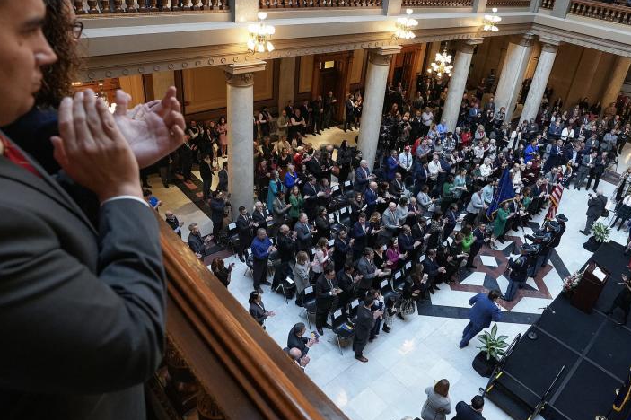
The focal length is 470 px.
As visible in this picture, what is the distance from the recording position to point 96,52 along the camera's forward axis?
7.12 m

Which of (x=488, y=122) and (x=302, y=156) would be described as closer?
(x=302, y=156)

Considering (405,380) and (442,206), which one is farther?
(442,206)

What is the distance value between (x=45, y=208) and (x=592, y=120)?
20.2 metres

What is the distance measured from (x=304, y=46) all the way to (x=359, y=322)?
6184 mm

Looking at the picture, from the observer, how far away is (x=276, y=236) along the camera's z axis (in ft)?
32.3

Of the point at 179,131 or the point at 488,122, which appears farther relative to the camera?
the point at 488,122

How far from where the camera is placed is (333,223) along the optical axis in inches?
409

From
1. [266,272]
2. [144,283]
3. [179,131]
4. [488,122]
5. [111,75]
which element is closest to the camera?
[144,283]

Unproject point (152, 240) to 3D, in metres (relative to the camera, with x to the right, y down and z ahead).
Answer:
(-0.33, 0.06, 0.95)

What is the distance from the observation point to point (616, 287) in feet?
33.3

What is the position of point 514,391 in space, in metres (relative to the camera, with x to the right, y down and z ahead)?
(3.08, 2.80, 7.40)

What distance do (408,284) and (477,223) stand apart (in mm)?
4108

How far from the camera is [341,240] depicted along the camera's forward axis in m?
9.13

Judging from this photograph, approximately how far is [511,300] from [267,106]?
417 inches

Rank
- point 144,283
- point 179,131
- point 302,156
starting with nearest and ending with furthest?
point 144,283
point 179,131
point 302,156

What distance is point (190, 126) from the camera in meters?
13.0

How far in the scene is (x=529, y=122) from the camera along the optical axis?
52.8 feet

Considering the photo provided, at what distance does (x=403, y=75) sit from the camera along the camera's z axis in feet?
69.6

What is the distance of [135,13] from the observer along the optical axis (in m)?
7.54

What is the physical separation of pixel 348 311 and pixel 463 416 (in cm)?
250

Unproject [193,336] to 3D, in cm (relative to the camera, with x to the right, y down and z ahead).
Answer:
(-37, 38, 144)

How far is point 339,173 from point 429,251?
453 cm
